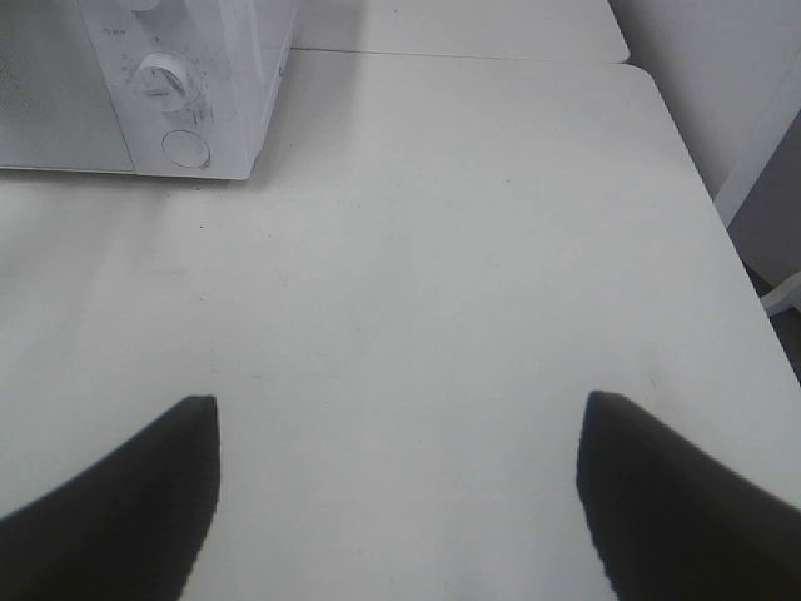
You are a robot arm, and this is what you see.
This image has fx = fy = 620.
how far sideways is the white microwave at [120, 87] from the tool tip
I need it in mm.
Estimate: 194 millimeters to the left.
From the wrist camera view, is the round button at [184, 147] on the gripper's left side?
Yes
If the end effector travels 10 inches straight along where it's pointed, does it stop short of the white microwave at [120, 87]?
Yes
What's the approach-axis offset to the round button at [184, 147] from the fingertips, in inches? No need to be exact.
Approx. 16 inches.
